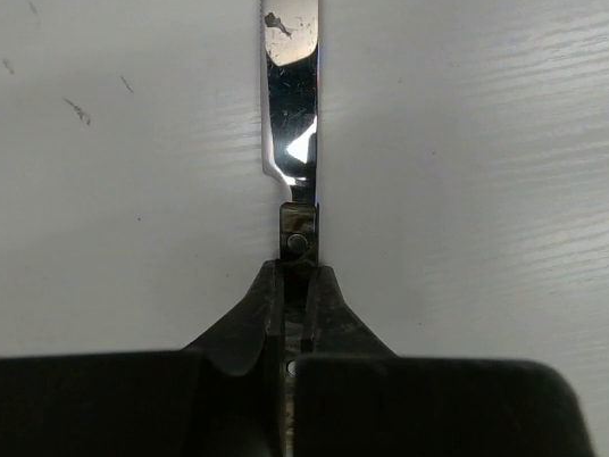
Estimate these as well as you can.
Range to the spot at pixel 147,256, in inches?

6.2

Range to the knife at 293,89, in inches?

5.1

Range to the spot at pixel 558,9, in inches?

4.6

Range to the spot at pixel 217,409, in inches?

1.9

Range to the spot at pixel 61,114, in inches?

5.7

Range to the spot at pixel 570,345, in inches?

5.7

